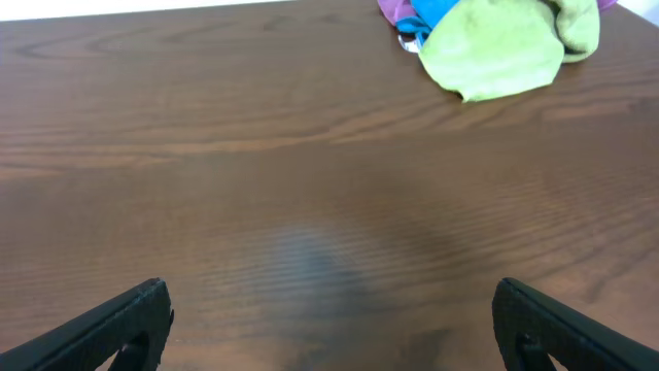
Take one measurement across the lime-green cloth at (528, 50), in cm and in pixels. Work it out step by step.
True span ≈ 20.4 cm
Edges: (421, 50), (594, 50)
Span in the image = 594 - 421 = 173 px
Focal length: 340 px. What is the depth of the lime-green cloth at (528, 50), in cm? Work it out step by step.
Depth = focal length × true span / span in the image = 340 × 20.4 / 173 = 40.1 cm
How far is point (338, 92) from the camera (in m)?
0.376
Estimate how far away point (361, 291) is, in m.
0.230
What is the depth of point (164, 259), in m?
0.246
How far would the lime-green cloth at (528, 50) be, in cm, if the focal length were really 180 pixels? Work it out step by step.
Depth = focal length × true span / span in the image = 180 × 20.4 / 173 = 21.2 cm
